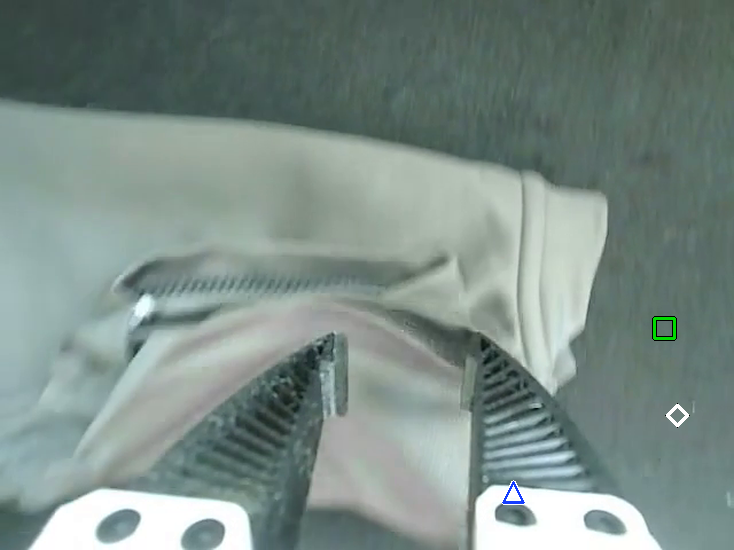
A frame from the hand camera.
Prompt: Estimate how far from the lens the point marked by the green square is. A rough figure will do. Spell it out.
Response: seven inches

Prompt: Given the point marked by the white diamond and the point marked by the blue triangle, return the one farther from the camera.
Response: the point marked by the white diamond

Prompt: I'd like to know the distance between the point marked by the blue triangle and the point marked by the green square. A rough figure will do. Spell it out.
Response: five inches

